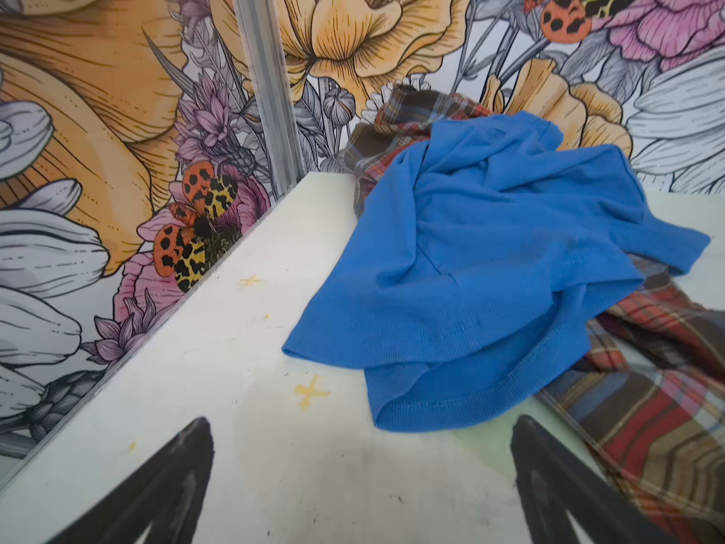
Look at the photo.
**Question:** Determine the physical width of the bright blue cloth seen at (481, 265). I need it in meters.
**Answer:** 0.204

